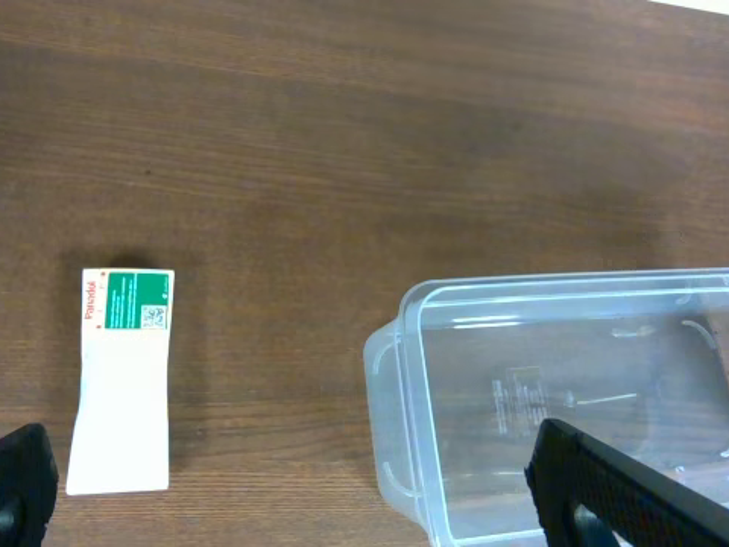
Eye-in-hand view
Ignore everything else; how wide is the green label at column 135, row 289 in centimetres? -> 3.3cm wide.
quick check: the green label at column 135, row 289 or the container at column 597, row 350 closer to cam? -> The green label, by the look of it.
